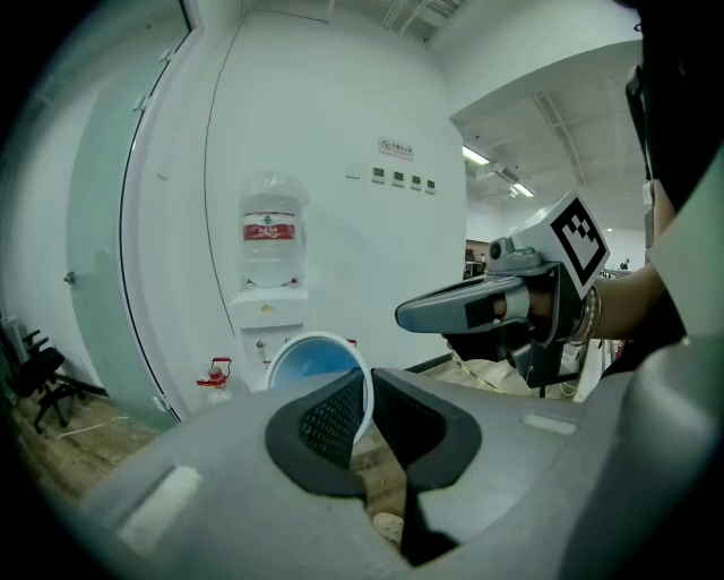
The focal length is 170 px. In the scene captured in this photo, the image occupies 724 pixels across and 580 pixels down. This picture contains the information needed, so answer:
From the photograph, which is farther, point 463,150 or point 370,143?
point 463,150

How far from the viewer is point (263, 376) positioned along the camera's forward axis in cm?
63.0

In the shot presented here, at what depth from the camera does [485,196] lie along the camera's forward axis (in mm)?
4400

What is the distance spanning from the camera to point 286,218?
583 millimetres

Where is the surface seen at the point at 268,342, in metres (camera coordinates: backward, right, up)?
(-0.624, -0.393, -0.228)

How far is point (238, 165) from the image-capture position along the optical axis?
0.62 m

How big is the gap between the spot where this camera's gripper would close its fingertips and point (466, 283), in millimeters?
127

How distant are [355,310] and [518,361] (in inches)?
36.00

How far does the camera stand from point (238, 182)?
64.5cm

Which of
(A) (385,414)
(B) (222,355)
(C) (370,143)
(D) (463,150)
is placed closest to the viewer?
(A) (385,414)

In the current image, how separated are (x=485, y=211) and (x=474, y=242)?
1152mm

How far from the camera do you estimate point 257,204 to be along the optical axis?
51.3cm

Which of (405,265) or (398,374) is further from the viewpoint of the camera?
(405,265)

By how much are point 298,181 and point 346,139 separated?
1.658 ft

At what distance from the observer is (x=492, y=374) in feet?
4.07

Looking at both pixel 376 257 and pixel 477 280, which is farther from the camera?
pixel 376 257

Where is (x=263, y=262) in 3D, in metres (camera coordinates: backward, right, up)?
(-0.574, -0.378, 0.091)

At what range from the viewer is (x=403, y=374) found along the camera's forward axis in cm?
9.5

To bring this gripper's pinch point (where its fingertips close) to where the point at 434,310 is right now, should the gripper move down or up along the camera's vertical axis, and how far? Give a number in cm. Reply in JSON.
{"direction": "up", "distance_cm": 3.4}

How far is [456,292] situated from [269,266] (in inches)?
25.26

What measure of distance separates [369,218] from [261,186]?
58.7 cm

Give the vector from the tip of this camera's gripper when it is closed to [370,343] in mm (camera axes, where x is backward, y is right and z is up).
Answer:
(-982, 26, -323)

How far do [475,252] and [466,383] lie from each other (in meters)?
5.17

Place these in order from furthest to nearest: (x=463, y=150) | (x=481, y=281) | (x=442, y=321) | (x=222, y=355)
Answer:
1. (x=463, y=150)
2. (x=222, y=355)
3. (x=481, y=281)
4. (x=442, y=321)

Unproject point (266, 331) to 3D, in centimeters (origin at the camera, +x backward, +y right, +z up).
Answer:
(-61.2, -39.3, -17.7)

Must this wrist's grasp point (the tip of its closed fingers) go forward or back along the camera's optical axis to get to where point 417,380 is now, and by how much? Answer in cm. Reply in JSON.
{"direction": "back", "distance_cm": 2.4}

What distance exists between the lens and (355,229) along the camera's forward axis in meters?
0.92
